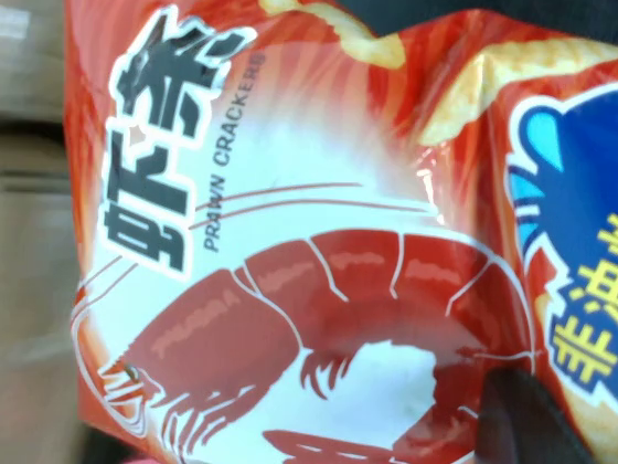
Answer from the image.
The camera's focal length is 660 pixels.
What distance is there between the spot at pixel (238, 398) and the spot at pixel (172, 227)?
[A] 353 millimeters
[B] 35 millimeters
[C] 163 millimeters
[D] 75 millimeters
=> [B]
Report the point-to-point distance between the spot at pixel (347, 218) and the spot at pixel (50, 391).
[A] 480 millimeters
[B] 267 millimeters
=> [B]
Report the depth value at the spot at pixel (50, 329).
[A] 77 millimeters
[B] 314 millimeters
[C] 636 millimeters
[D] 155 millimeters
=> [B]
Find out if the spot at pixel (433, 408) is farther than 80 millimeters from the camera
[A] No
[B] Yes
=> [B]
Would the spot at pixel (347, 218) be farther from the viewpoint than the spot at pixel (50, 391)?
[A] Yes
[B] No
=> [B]
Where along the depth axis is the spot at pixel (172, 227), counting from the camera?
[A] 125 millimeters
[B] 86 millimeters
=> [A]
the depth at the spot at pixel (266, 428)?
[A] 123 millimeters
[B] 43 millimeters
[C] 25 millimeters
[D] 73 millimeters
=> [A]
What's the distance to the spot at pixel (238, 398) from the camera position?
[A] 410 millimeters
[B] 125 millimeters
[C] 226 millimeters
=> [B]
